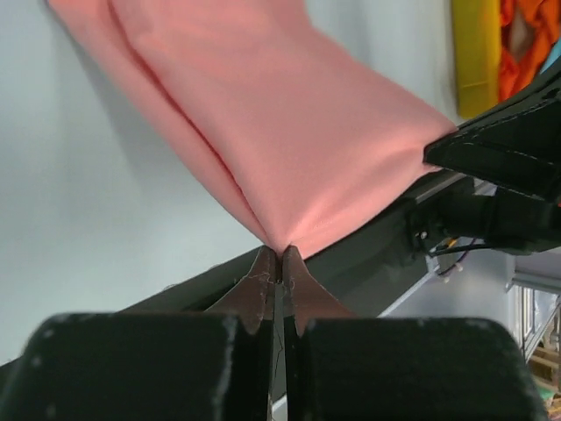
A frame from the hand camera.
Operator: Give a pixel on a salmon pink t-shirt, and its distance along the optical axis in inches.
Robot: (289, 114), 8.0 in
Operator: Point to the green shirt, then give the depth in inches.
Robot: This image doesn't seem to have a green shirt in it.
